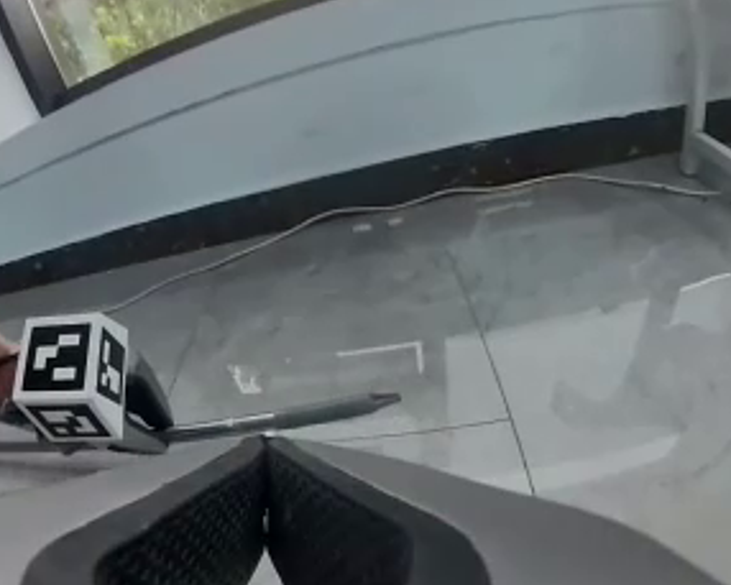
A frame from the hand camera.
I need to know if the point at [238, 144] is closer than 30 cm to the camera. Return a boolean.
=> False
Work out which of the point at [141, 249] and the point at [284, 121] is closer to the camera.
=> The nearer one is the point at [284, 121].
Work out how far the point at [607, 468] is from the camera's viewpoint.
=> It's 31.7 cm away.
